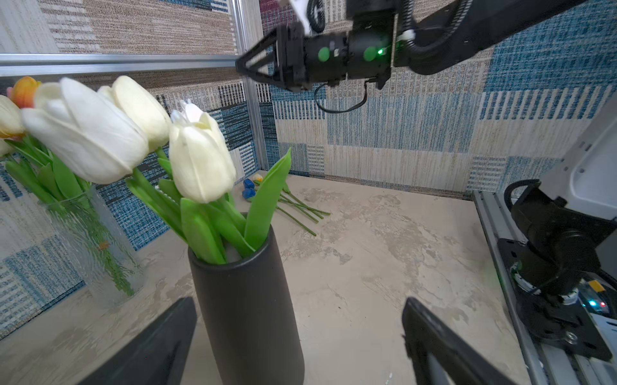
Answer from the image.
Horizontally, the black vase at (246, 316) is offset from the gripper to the left.
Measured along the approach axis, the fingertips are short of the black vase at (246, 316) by 2.0 inches.
